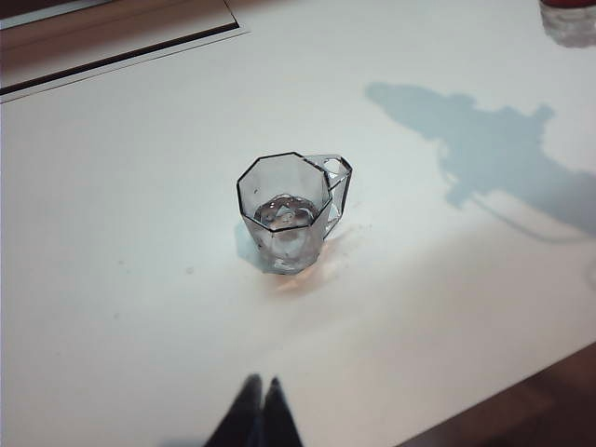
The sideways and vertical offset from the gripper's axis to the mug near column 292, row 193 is 0.01 metres left and 0.09 metres down.
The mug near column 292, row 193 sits 0.32 metres from the gripper's fingertips.
